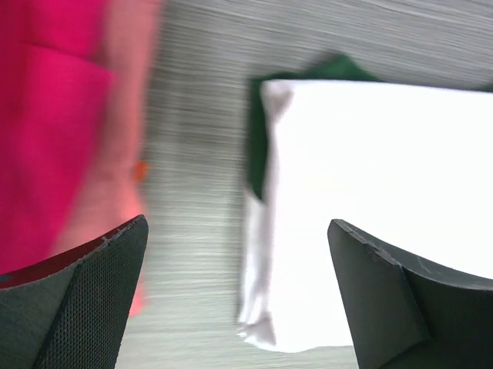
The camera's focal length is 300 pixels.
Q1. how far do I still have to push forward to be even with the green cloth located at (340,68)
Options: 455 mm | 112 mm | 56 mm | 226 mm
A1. 112 mm

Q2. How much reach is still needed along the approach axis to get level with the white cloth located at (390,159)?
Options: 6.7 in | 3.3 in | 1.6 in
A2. 3.3 in

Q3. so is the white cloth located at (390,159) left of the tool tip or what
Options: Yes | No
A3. No

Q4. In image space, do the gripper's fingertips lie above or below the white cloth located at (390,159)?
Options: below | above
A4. below

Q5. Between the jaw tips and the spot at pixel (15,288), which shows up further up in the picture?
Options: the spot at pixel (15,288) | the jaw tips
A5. the jaw tips

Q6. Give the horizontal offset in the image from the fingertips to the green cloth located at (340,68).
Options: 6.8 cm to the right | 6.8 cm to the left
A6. 6.8 cm to the right

